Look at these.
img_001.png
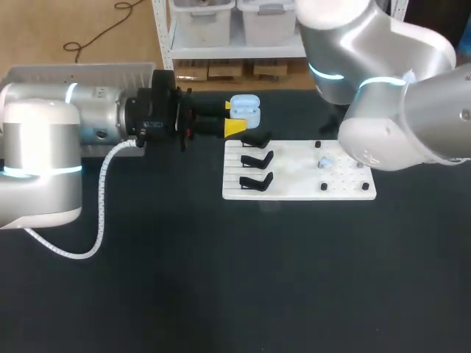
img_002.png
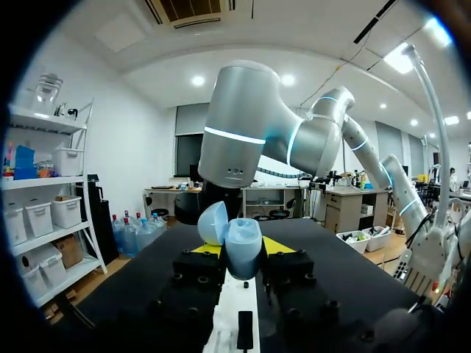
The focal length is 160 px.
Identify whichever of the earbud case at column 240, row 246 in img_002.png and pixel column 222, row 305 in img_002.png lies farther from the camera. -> pixel column 222, row 305 in img_002.png
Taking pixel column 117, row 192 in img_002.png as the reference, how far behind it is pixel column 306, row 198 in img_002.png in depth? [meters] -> 0.85
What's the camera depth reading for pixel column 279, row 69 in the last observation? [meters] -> 1.77
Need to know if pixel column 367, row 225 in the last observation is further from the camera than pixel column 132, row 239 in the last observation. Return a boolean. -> True
